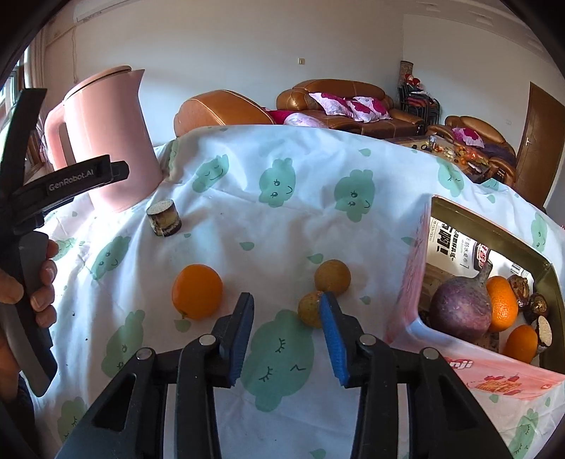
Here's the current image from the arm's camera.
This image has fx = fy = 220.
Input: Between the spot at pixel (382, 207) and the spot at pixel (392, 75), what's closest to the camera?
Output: spot at pixel (382, 207)
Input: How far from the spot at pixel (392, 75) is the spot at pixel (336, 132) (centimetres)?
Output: 424.6
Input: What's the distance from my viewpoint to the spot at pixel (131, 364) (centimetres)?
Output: 4.9
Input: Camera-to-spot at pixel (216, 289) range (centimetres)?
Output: 14.2
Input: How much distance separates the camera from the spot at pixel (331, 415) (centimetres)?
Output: 9.3
